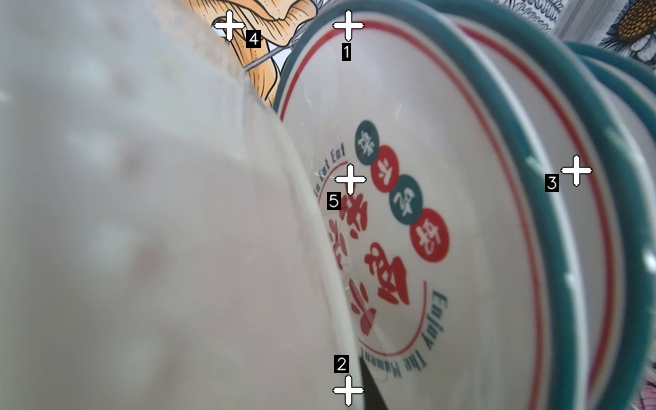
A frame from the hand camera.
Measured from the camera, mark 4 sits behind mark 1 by 22.6 centimetres.
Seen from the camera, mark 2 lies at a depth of 7.1 centimetres.
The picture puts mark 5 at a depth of 13.0 centimetres.
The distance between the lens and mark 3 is 6.9 centimetres.
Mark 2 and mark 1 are 11.3 centimetres apart.
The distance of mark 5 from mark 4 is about 30.1 centimetres.
